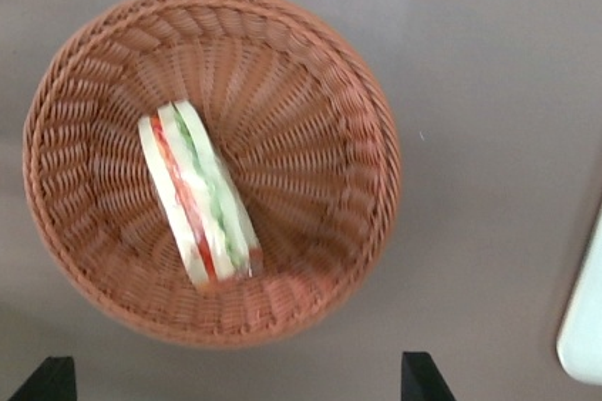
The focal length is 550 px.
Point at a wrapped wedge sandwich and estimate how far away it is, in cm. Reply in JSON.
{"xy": [197, 195], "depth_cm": 39.8}
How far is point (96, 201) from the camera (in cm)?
48.1
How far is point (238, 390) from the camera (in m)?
0.539
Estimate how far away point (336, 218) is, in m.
0.475
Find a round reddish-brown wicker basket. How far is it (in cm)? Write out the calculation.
Position in the image: (322, 97)
Endpoints: (23, 165), (400, 165)
Apparent span = 400 - 23 = 377 px
Actual span ≈ 29.2 cm
Distance = focal length · actual span / apparent span = 550 · 29.2 / 377 = 42.6 cm
